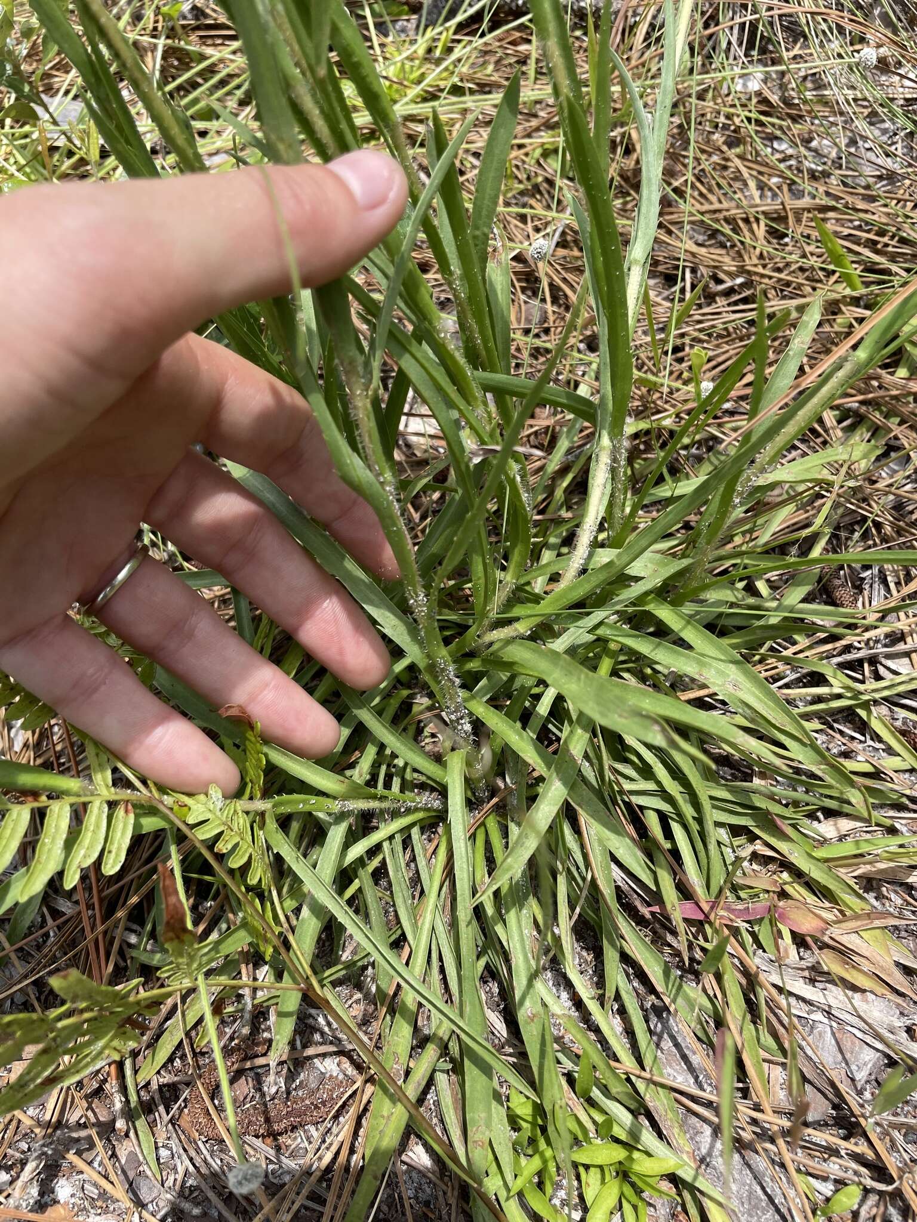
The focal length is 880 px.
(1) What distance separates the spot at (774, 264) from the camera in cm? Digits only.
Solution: 26.4
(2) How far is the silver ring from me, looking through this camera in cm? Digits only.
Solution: 19.5
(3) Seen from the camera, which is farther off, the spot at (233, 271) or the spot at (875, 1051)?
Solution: spot at (875, 1051)
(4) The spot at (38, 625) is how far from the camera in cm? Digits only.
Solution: 18.6
